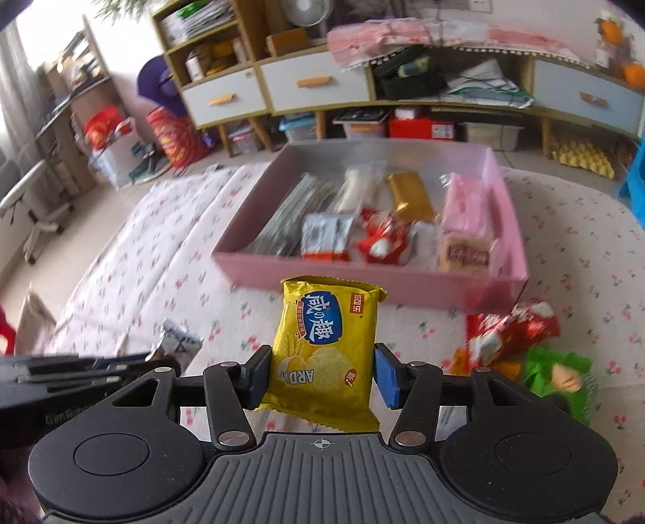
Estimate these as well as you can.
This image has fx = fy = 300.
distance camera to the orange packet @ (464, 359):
7 in
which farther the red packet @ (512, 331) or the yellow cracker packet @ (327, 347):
the red packet
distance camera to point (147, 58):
42 in
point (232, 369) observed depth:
4 in
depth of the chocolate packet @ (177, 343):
7 in
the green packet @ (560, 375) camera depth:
5 in
